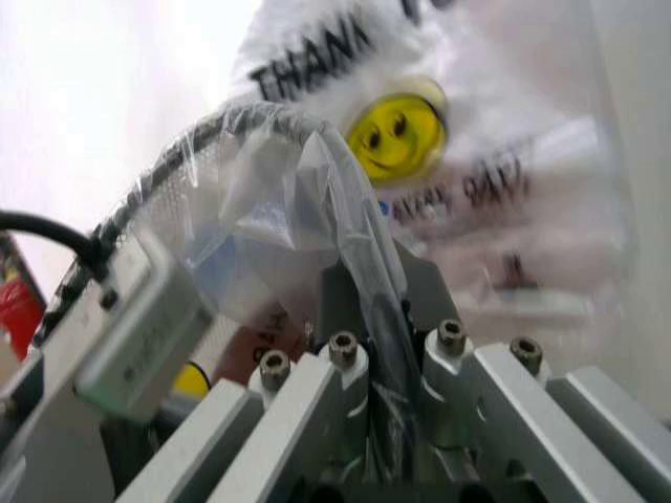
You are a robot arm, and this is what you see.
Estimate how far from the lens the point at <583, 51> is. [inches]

Its depth is about 8.9 in.

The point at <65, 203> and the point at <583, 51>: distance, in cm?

I get 73.8 cm.

